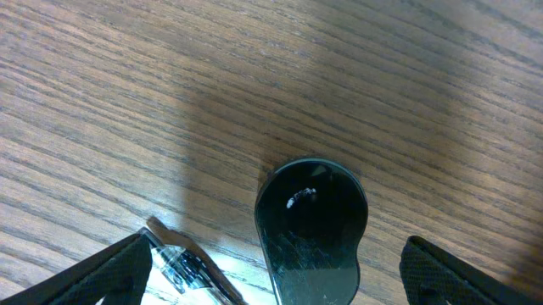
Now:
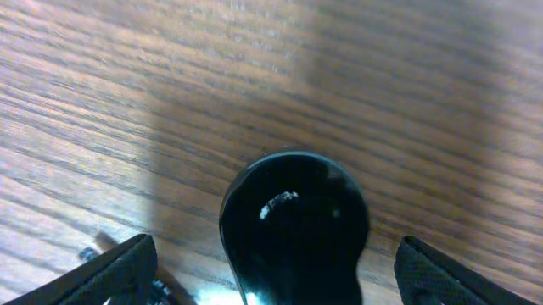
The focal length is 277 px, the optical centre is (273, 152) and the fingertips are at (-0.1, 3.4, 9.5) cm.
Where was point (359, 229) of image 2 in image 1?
[360, 220]
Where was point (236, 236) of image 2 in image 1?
[266, 221]
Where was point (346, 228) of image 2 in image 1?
[350, 219]
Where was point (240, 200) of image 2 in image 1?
[271, 194]
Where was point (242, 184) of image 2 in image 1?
[271, 182]
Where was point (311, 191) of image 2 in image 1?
[326, 189]
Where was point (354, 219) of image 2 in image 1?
[356, 213]
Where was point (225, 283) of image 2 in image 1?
[250, 261]
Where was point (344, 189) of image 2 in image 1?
[351, 188]
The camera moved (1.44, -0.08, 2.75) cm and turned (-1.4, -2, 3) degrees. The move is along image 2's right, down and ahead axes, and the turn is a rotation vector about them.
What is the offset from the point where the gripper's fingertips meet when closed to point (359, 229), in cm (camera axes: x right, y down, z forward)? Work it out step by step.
In image 1: (360, 220)
Lens distortion: small
With the camera's turn undone = (360, 220) rotated by (1.4, 2, -3) degrees = (374, 209)
Parallax in y = 209 - 229 = -20 px
Pixels from centre = 209 - 152 = 57 px
Depth = (focal length * move down - pixels from centre * move ahead) / parallax = (277 * (-0.08) - 57 * 2.75) / (-20) = (-22.16 - 156.75) / (-20) = -178.91 / (-20) = 8.9 cm
Right of the camera = (x - centre x) * depth / focal length = (359 - 273) * 8.9 / 277 = 2.8 cm
Down from the camera = (y - centre y) * depth / focal length = (229 - 152) * 8.9 / 277 = 2.5 cm
Offset = (right, down, depth) - fingertips = (2.8, 2.5, 8.9) - (-0.1, 3.4, 9.5) = (2.9, -0.9, -0.6) cm
Between the fingers? maybe
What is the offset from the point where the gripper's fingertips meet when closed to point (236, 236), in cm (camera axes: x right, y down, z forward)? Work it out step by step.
In image 1: (266, 221)
Lens distortion: small
With the camera's turn undone = (266, 221) rotated by (1.4, 2, -3) degrees = (279, 214)
Parallax in x = 279 - 236 = 43 px
Pixels from centre = 279 - 273 = 6 px
Depth = (focal length * move right - pixels from centre * move ahead) / parallax = (277 * 1.44 - 6 * 2.75) / 43 = (398.88 - 16.5) / 43 = 382.38 / 43 = 8.9 cm
Right of the camera = (x - centre x) * depth / focal length = (236 - 273) * 8.9 / 277 = -1.2 cm
Down from the camera = (y - centre y) * depth / focal length = (236 - 152) * 8.9 / 277 = 2.7 cm
Offset = (right, down, depth) - fingertips = (-1.2, 2.7, 8.9) - (-0.1, 3.4, 9.5) = (-1.1, -0.7, -0.6) cm
Between the fingers? yes
